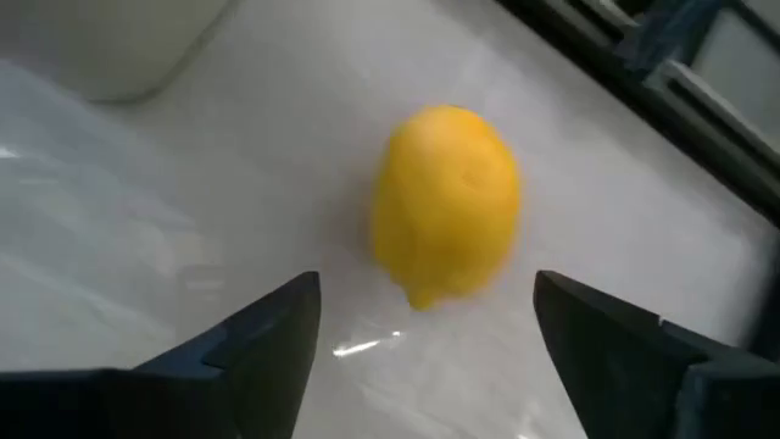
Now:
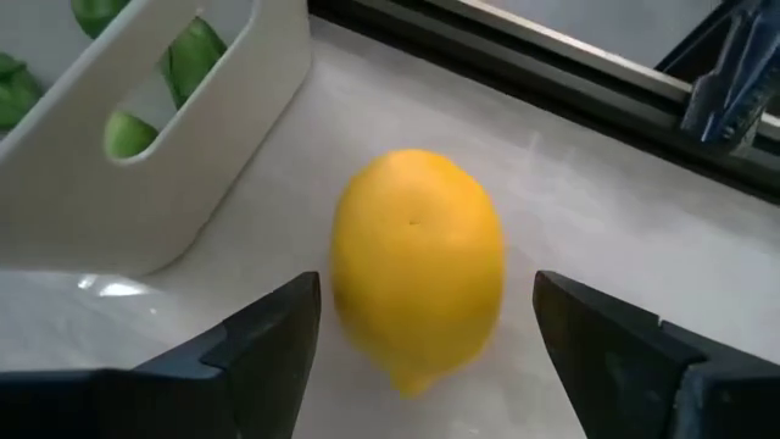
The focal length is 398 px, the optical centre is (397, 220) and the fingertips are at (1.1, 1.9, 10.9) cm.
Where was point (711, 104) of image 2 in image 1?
[641, 38]
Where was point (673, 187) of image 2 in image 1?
[584, 94]
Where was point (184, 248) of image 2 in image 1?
[146, 89]
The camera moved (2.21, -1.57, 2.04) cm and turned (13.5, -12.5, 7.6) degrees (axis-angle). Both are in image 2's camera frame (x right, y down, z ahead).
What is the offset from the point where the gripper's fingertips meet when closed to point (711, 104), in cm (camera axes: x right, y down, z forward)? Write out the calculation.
Match in image 1: (641, 38)
Lens distortion: small, but the parallax is too slight for a reliable depth
Depth ≈ 14.2 cm
Right of the camera ≈ 11.4 cm
Down from the camera ≈ -4.2 cm
From the fingertips = (right, down, depth) - fingertips = (11.4, -4.2, 14.2) - (1.1, 1.9, 10.9) = (10.3, -6.1, 3.3) cm
If I closed now, would that point be between the fingertips? no
